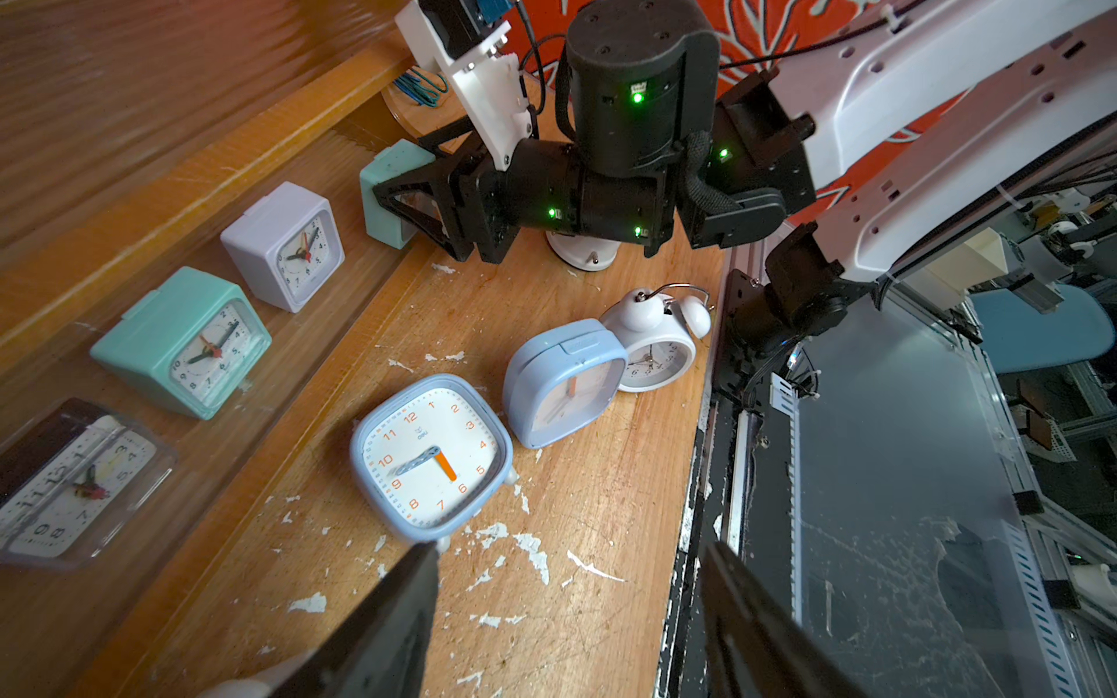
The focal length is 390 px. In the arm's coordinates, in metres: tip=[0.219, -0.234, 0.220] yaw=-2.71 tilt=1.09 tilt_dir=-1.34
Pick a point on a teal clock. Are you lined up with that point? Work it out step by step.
Teal clock: pixel (188, 340)
Where the gripper would land if lowered straight down: (453, 594)
Offset right in the picture ≈ -0.160 m
Offset up in the picture ≈ 0.099 m
Picture right, in the arm's axes = (cos(yaw), sin(yaw)) = (cos(-2.71), sin(-2.71)) = (-0.908, -0.418)
Picture up, in the arm's axes = (-sin(yaw), cos(yaw)) = (0.418, -0.908)
Move = offset right × picture right + offset up × picture up = -0.160 × (-0.908, -0.418) + 0.099 × (0.418, -0.908) = (0.187, -0.023) m
Goal = tip + move = (0.219, -0.234) + (0.187, -0.023) = (0.406, -0.257) m
Distance to move = √(0.187² + (-0.023)²) = 0.188 m
Lined up (within 0.02 m)? 0.188 ≥ 0.02, so no
